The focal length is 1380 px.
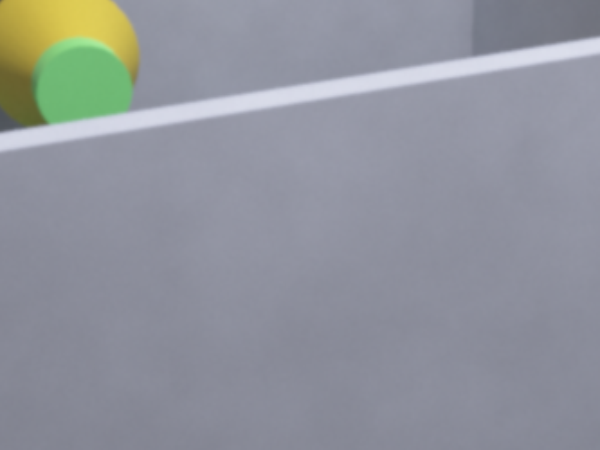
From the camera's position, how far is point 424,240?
1.247 feet

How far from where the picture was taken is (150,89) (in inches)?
25.62

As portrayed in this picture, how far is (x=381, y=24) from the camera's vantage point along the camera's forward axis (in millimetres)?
670

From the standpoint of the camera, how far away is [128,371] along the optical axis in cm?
37.1

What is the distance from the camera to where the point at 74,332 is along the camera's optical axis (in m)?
0.361

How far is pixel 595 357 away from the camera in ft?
1.372

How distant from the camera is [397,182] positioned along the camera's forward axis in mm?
369

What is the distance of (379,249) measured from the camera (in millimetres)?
377

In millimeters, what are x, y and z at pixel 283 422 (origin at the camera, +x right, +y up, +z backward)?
(-4, -56, -394)

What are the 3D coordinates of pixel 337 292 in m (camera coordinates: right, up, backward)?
(0.010, -0.018, -0.380)

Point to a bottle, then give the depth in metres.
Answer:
(47, 36), 0.453 metres
